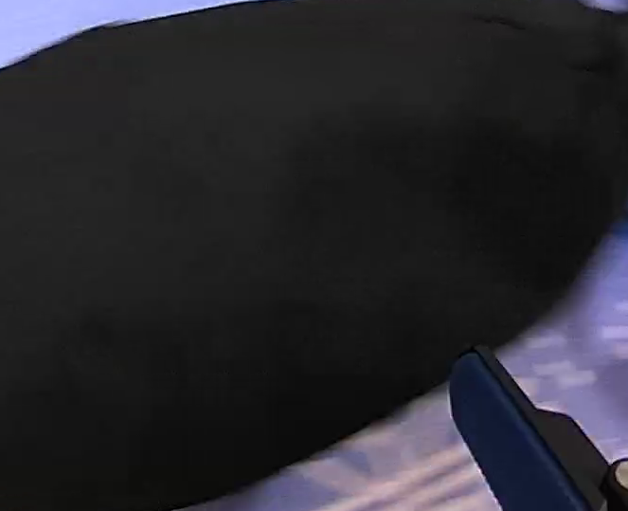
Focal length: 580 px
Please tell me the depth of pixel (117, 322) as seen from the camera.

Approx. 15.3 cm

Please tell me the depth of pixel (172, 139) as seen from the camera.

Approx. 17.8 cm

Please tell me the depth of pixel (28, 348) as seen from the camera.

Approx. 14.6 cm

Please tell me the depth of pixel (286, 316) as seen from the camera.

Approx. 15.5 cm

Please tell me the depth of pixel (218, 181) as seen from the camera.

Approx. 17.2 cm

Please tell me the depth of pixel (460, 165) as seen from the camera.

Approx. 17.9 cm

